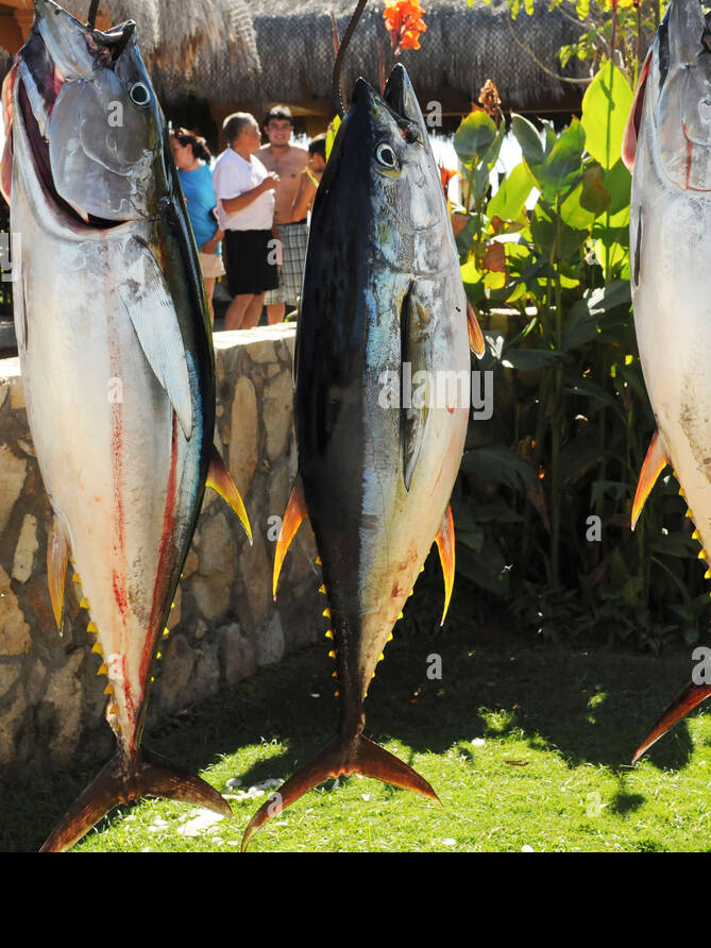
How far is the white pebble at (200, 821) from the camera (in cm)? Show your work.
Edge pixels: (178, 834), (215, 812)
Actual span ~ 12.6 cm
Span in the image = sqrt((215 - 178)**2 + (834 - 812)**2) = 43 px
Focal length ~ 1210 px
Distance = focal length * actual span / span in the image = 1210 * 12.6 / 43 = 354.6 cm
